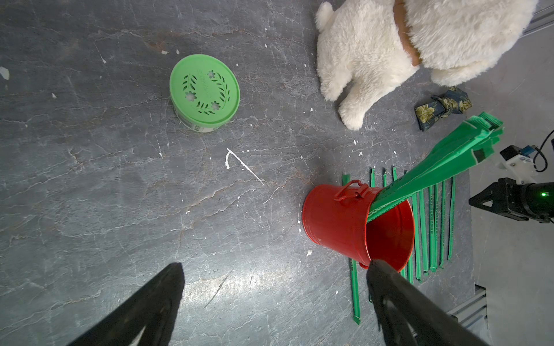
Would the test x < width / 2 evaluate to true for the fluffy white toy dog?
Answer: no
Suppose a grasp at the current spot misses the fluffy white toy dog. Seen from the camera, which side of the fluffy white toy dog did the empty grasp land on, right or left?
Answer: left
